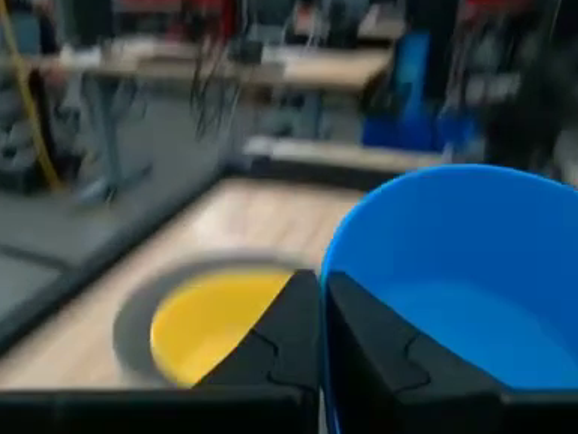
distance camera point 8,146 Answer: 103.5 in.
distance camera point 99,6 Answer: 153.4 in.
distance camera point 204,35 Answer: 109.5 in.
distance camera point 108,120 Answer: 106.9 in.
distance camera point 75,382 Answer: 13.2 in.
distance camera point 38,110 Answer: 102.5 in.
